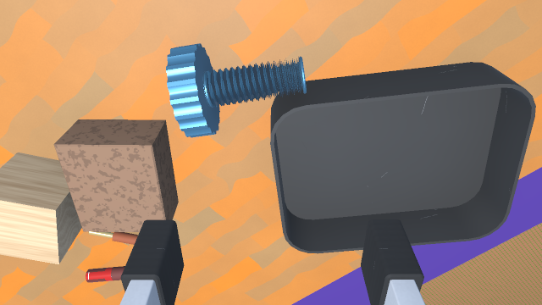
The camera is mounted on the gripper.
Left of the end effector or right of it, where's the battery?
Left
How far are the pincers' tips from the block at x=35, y=209? (Unit: cm)
~16.8 centimetres
so is the plug left of the tool tip or what
Yes
how far till the fingertips are even with the tray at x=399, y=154
(Unit: cm)
~12.4 centimetres
What is the depth gap between the gripper fingertips and the battery, along the approach direction only? (Unit: cm)
~11.9 centimetres
Ignoring left-right and up-down, how far ahead of the fingers along the gripper's pointing direction is the plug? (Unit: cm)
~12.1 centimetres
Given the gripper's current pointing direction, how far ahead of the fingertips is the point at x=249, y=30? (Unit: cm)
~12.8 centimetres
